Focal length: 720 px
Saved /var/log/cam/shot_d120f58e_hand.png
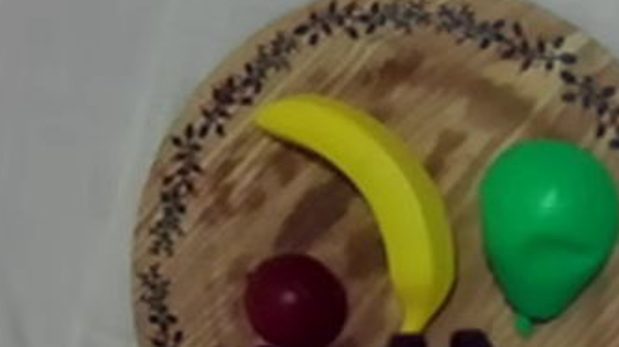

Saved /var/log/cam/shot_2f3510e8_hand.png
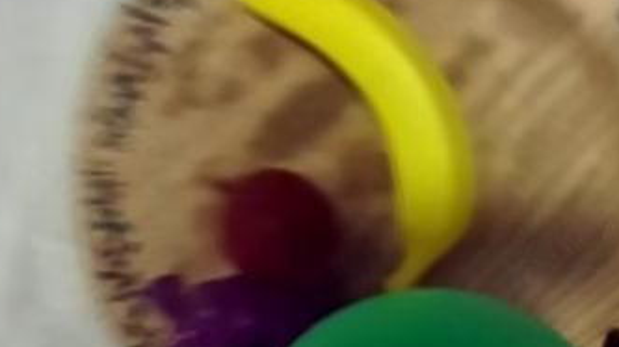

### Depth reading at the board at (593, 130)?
31.3 centimeters.

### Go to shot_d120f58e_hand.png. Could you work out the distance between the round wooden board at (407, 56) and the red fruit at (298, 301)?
14.9 centimeters.

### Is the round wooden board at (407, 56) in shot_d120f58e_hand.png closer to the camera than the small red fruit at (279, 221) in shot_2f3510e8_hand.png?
No.

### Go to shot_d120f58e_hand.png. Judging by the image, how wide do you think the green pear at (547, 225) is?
6.8 centimeters.

